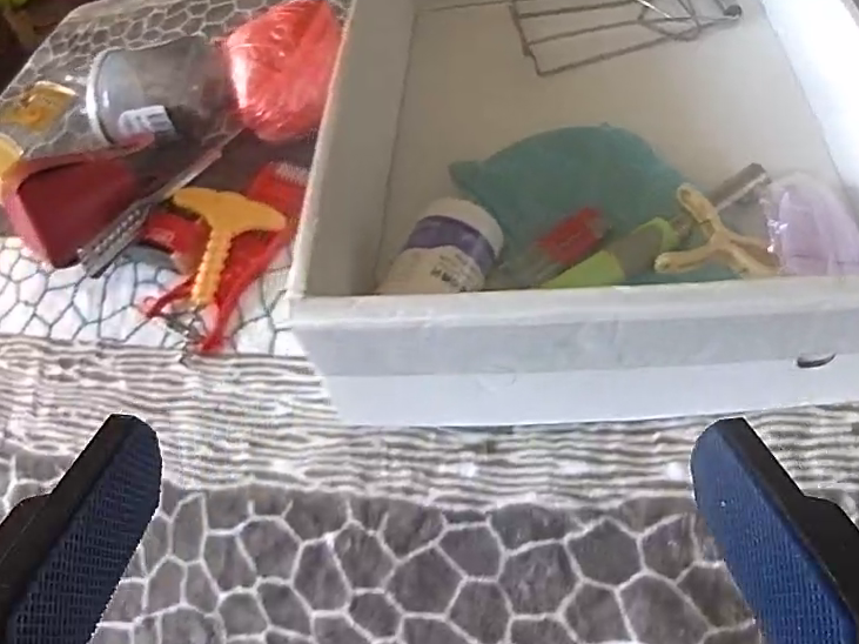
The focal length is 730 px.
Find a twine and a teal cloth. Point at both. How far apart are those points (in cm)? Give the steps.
Twine: at (276, 62), depth ≈ 47.1 cm
Teal cloth: at (559, 159), depth ≈ 42.8 cm
Offset across the image ≈ 19.2 cm
Depth offset = 47.1 − 42.8 = 4.3 cm
Total distance = √(offset across the image² + depth offset²) = √(19.2² + 4.3²) = 19.7 cm
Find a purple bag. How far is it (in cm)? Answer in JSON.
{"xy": [818, 228], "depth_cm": 35.2}
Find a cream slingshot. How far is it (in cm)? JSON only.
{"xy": [712, 235], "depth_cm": 37.0}
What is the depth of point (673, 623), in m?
0.270
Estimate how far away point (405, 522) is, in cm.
33.1
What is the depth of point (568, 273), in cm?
37.9
